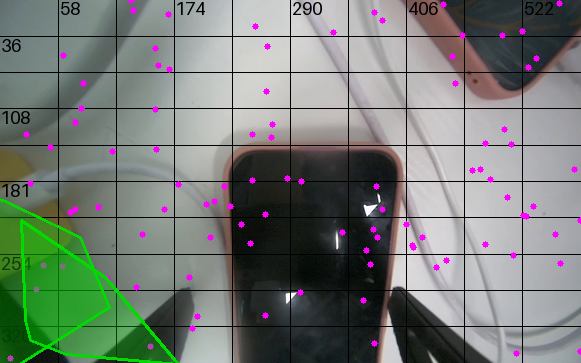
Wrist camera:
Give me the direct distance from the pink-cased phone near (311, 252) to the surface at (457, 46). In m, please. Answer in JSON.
{"value_m": 0.096}

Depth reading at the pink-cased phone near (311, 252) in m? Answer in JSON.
{"value_m": 0.088}

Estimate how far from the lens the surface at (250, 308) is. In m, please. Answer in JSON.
{"value_m": 0.092}

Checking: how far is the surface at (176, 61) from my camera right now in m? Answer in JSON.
{"value_m": 0.079}

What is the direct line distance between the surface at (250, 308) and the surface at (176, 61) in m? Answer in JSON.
{"value_m": 0.101}

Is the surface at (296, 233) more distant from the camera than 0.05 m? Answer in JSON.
{"value": true}

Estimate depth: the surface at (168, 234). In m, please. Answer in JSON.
{"value_m": 0.092}

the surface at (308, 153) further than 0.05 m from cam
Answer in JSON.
{"value": true}

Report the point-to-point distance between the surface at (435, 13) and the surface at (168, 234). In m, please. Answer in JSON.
{"value_m": 0.137}

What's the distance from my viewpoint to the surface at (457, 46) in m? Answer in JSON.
{"value_m": 0.078}

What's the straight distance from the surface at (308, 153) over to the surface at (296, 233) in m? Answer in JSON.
{"value_m": 0.032}

